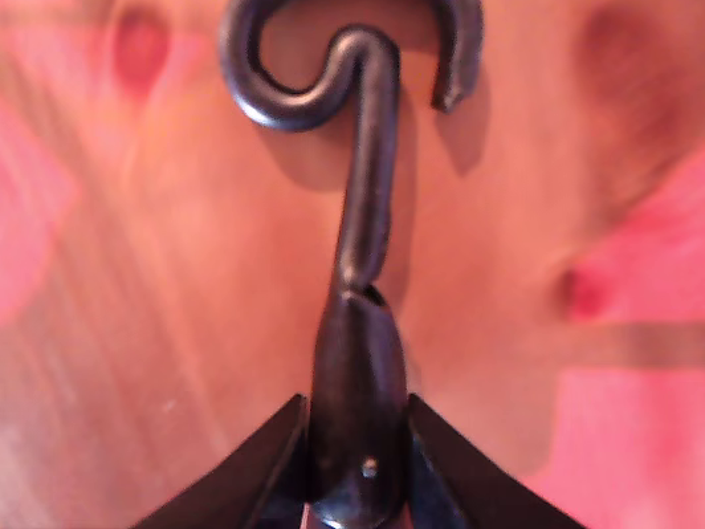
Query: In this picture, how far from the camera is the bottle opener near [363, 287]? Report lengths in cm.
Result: 12.6 cm
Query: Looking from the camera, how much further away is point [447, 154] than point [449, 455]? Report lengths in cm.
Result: 2.8 cm
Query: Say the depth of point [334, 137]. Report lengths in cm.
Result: 12.6 cm
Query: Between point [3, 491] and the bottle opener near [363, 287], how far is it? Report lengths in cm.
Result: 10.4 cm
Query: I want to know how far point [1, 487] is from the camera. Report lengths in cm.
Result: 14.5 cm
